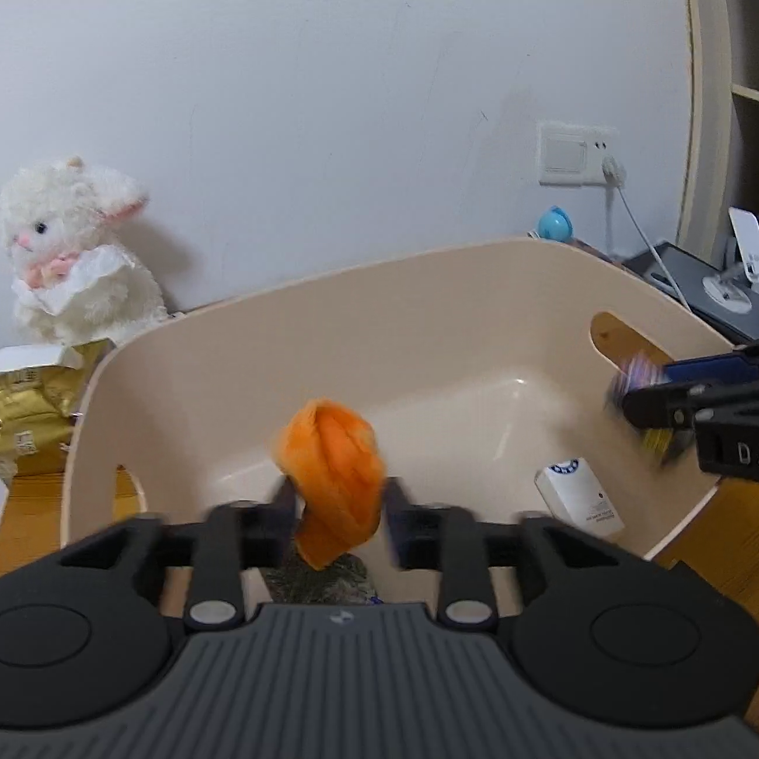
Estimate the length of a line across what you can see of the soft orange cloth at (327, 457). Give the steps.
Real size ~ 5.4 cm
Endpoints: (313, 401), (351, 548)
Size in the image = sqrt((351 - 313)**2 + (548 - 401)**2) = 152 px
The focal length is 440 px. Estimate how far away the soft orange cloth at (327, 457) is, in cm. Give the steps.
Depth = focal length * real size / size in the image = 440 * 5.4 / 152 = 15.6 cm
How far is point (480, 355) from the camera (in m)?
0.309
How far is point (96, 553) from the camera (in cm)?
7.7
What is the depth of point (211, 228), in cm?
45.7
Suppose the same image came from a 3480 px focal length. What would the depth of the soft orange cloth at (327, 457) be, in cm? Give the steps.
Depth = focal length * real size / size in the image = 3480 * 5.4 / 152 = 123.6 cm
